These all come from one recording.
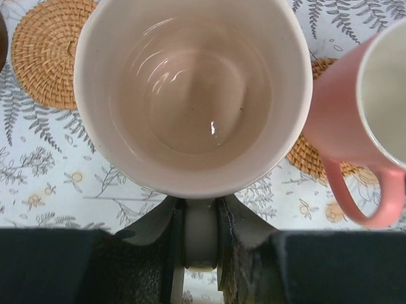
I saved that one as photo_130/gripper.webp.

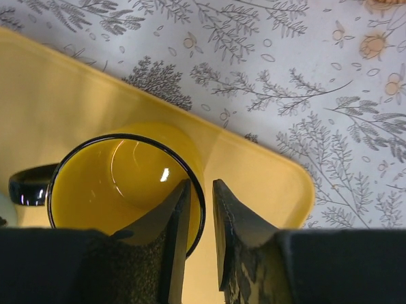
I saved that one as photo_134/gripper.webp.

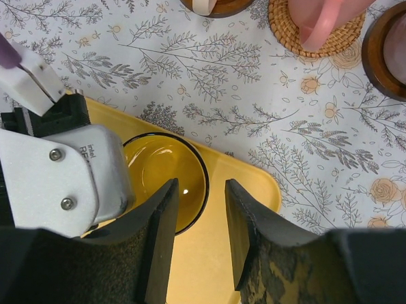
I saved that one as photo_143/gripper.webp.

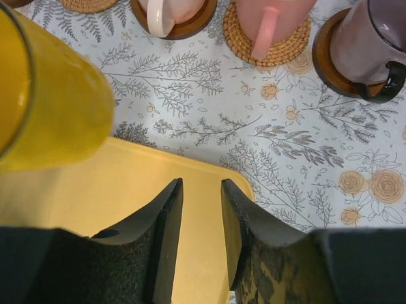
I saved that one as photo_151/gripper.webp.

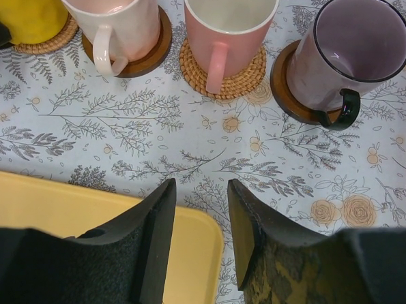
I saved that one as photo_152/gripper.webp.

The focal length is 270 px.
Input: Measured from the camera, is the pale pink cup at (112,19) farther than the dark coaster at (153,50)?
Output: no
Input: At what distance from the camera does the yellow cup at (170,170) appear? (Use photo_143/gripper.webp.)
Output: 0.29 metres
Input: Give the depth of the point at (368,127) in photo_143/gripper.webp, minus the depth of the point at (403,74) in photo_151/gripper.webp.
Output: 0.06 metres
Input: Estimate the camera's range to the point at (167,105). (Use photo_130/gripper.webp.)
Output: 0.15 metres
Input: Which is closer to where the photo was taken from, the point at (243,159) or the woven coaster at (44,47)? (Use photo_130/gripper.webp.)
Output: the point at (243,159)
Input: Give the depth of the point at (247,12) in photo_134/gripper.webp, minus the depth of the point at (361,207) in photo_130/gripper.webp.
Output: -0.04 metres
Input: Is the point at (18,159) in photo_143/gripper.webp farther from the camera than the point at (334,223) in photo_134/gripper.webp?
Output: no
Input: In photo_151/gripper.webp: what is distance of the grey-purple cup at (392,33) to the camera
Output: 0.30 metres
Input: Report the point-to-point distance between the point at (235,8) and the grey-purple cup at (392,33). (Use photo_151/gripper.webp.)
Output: 0.18 metres
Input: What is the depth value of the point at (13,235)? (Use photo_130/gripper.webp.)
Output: 0.03 metres
